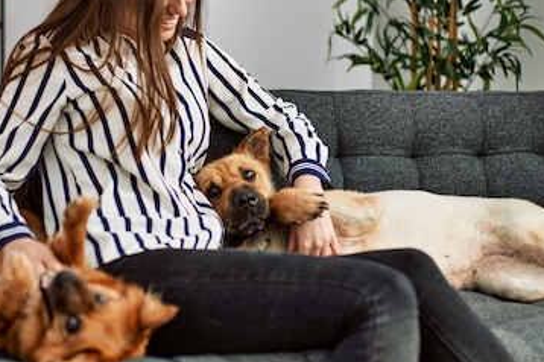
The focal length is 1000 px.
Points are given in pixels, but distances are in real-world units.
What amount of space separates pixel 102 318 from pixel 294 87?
3.54 meters

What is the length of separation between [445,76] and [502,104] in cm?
105

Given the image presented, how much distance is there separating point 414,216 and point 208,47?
0.62 metres

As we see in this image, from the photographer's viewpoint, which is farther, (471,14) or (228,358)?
(471,14)

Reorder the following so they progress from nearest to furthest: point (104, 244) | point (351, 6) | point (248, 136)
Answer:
point (104, 244), point (248, 136), point (351, 6)

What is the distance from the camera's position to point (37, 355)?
1.50m

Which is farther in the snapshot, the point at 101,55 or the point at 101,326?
the point at 101,55

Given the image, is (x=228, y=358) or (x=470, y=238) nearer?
(x=228, y=358)

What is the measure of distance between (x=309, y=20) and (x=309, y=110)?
2484 mm

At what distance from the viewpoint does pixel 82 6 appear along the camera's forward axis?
1.99 meters

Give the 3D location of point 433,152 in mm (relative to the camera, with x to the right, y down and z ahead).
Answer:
(428, -75, 2681)

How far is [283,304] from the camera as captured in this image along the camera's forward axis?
162 cm

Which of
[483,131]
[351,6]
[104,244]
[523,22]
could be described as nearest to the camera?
[104,244]

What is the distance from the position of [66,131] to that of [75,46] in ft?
0.56

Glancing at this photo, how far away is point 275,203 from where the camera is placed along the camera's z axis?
213cm

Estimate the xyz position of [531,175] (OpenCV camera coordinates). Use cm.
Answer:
(69, -1, 272)

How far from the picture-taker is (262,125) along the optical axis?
7.51 feet

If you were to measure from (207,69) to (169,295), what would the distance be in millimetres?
737

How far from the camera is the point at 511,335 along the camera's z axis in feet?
6.19

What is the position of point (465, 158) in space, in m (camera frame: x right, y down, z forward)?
(0.51, -0.06, 2.70)

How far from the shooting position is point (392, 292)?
1606 mm

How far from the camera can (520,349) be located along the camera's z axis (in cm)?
183

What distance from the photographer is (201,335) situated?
1.63 meters
